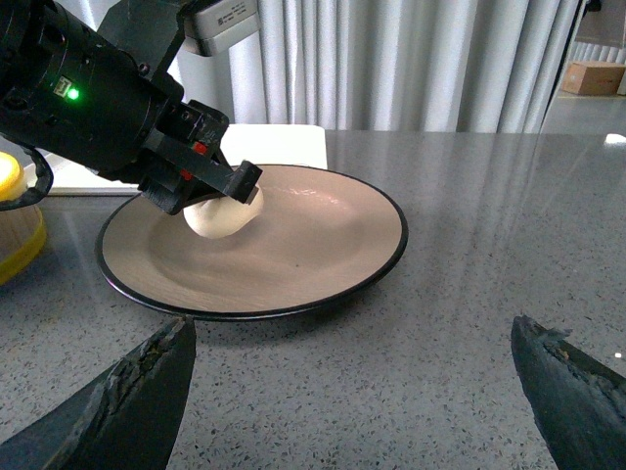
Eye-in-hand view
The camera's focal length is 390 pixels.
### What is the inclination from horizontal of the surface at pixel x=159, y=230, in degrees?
~36 degrees

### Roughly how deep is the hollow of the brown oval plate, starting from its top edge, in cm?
~3.8 centimeters

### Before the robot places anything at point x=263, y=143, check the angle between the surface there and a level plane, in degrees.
~3 degrees

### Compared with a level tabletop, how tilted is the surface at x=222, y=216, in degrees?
~82 degrees

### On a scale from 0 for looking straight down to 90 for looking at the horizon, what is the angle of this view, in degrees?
~61 degrees

